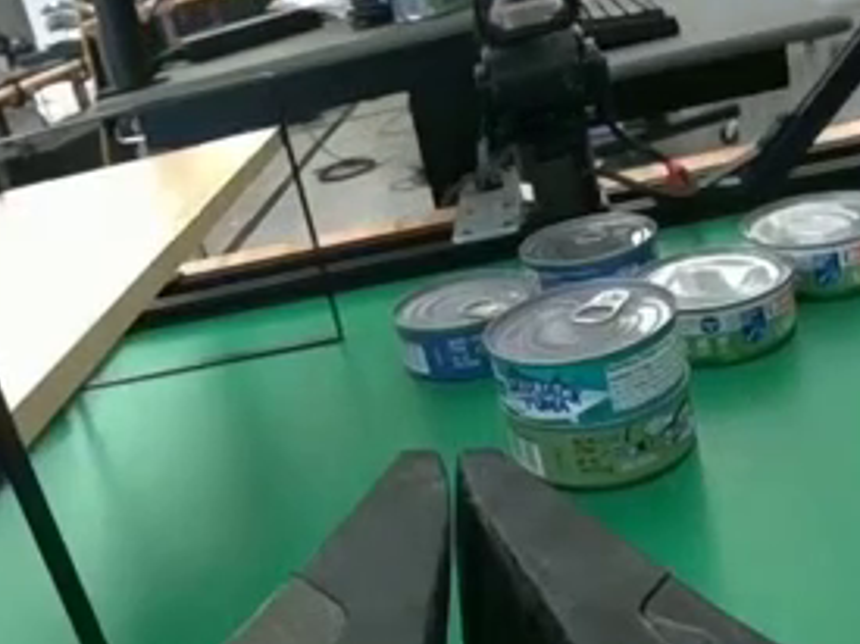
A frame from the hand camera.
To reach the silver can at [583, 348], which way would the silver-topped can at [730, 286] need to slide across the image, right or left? left
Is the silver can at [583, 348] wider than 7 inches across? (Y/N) N
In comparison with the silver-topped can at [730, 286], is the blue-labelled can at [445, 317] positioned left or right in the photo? left
